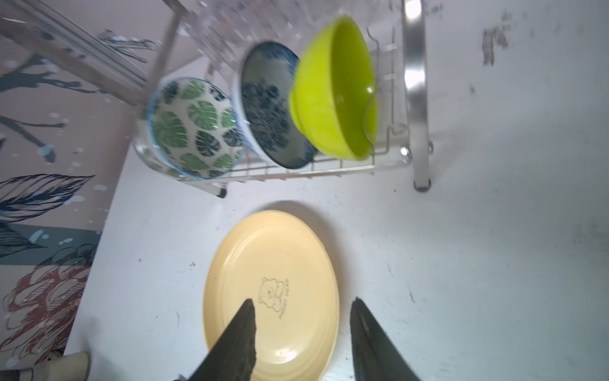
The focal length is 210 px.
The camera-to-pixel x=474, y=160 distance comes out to 0.21 meters.
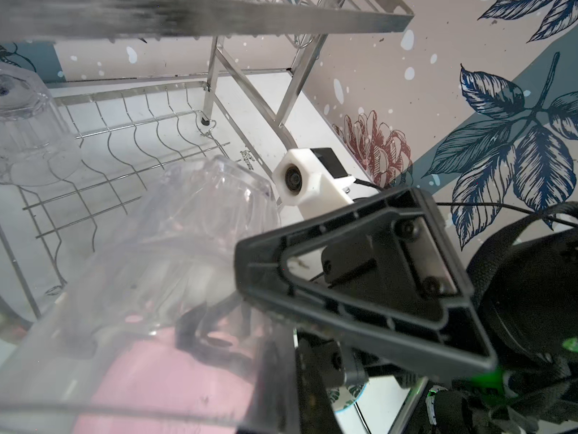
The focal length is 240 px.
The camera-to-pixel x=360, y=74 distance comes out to 0.63 meters.
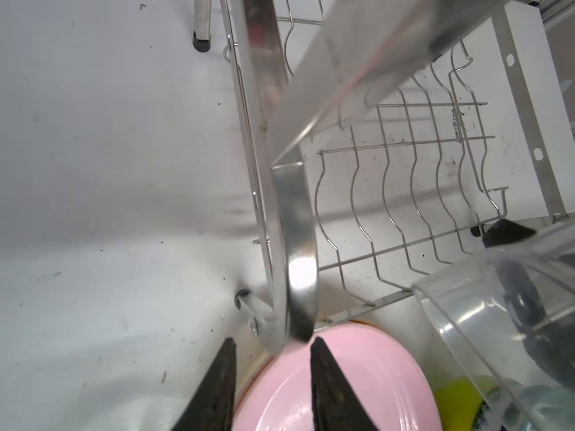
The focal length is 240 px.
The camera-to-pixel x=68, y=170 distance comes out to 0.17 meters.
